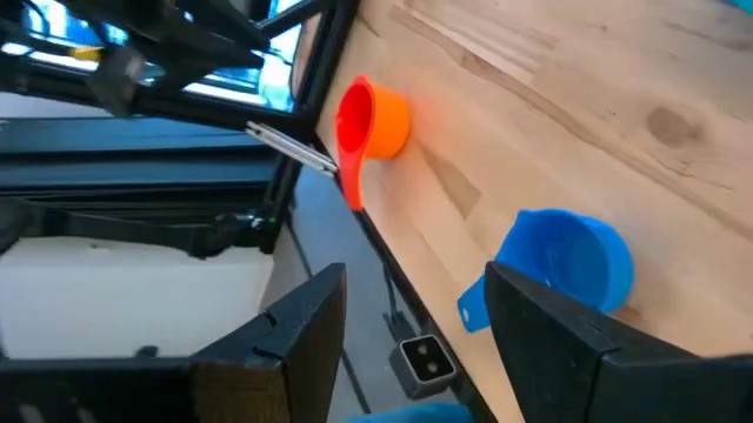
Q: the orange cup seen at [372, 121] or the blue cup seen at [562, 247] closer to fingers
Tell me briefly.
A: Should be the blue cup.
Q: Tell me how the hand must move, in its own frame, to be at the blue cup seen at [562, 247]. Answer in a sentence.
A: Shift 11.3 cm to the right, 6.0 cm down and 14.4 cm forward.
